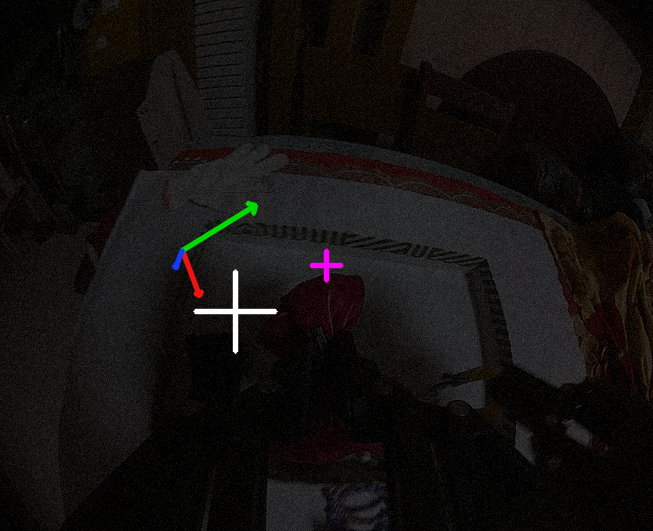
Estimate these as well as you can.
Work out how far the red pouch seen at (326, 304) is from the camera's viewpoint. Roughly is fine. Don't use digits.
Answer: twelve centimetres
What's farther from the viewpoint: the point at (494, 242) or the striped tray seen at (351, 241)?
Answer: the point at (494, 242)
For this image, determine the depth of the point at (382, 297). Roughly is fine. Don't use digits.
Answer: twenty-six centimetres
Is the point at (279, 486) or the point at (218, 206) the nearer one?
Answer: the point at (279, 486)
